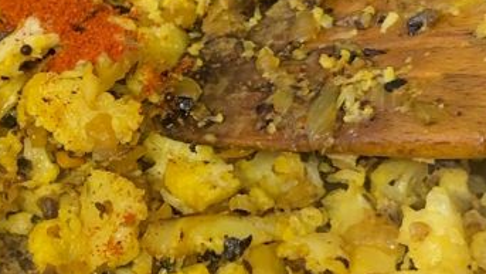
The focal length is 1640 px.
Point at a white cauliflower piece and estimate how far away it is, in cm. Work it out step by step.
Pixel: (80, 111)
Edge pixels: (24, 91), (136, 129)
Size in the image = √((136 − 24)² + (129 − 91)²) = 118 px
True size ≈ 2.9 cm
Depth = focal length × true size ÷ size in the image = 1640 × 2.9 ÷ 118 = 40.3 cm
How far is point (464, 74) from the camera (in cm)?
39.5
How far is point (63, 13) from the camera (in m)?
0.417
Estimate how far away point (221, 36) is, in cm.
41.6
